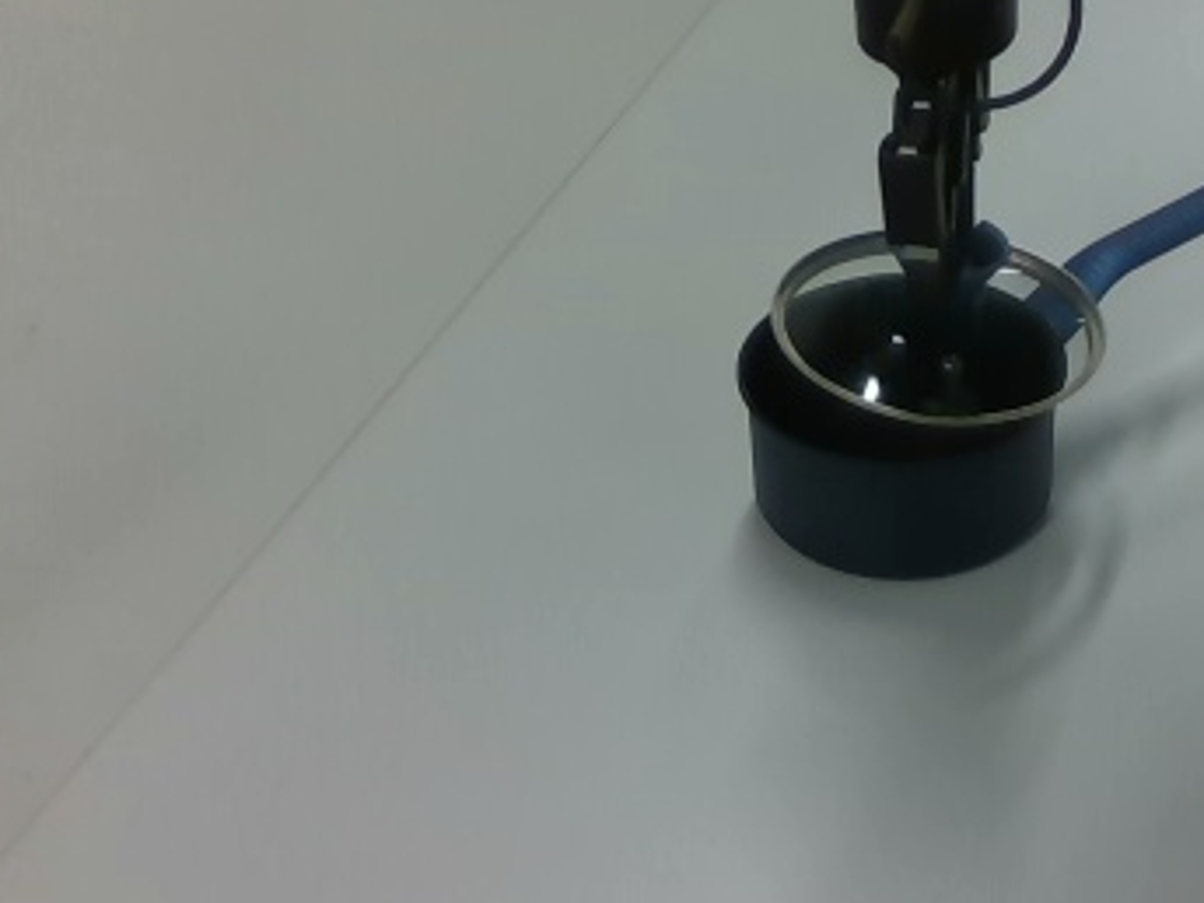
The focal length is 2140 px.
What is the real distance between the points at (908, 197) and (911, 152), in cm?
2.4
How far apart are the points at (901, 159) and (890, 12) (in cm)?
6.5
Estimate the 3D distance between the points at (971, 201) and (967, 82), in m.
0.081
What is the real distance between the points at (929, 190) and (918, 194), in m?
0.006
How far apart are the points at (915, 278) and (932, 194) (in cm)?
6.9
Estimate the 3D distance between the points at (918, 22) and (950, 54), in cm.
2.1
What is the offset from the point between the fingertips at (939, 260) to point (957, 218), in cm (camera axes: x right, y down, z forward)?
1.0, -2.2, 1.6
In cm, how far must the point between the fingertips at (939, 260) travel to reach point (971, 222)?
3.1
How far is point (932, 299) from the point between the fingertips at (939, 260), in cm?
3.4
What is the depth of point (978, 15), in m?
0.942
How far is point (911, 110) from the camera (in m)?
0.969
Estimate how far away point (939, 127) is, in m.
0.967
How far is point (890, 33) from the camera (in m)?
0.951
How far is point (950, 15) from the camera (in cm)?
93.8
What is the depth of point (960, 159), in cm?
98.8
